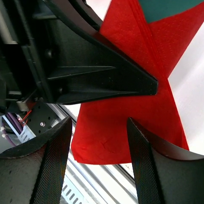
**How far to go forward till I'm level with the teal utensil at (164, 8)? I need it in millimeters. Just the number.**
13

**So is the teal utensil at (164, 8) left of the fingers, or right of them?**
right

